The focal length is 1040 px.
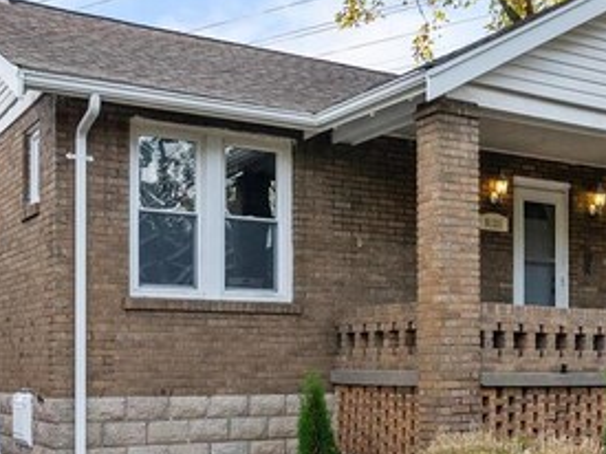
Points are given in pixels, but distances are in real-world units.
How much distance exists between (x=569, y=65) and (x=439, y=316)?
302 cm

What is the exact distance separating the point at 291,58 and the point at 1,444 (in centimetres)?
624

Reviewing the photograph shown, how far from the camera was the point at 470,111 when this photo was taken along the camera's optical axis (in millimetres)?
9973

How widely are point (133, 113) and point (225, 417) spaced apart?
10.4ft

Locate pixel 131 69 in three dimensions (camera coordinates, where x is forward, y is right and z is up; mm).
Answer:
(10639, -1744, 1601)

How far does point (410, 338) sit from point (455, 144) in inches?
76.6

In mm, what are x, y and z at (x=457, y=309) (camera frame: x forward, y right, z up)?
(9679, 1438, -769)

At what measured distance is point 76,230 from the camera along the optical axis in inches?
388

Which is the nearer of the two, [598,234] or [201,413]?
[201,413]

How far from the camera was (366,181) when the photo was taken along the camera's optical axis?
11.6 metres

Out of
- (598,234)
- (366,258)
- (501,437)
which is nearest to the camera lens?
(501,437)

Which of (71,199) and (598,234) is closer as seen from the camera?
(71,199)

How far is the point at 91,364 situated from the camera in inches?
387

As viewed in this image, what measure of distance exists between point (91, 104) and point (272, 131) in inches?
86.1

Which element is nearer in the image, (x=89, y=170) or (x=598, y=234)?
(x=89, y=170)

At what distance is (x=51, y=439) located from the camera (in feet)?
32.1

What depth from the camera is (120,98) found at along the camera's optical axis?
9.69m

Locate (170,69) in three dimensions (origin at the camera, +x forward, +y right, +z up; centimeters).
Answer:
(1125, -142, 169)

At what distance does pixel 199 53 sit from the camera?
12852mm

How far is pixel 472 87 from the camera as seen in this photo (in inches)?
391

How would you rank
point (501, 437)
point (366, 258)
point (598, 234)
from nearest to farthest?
point (501, 437) < point (366, 258) < point (598, 234)

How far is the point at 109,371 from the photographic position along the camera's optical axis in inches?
391

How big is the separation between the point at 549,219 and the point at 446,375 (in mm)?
4472
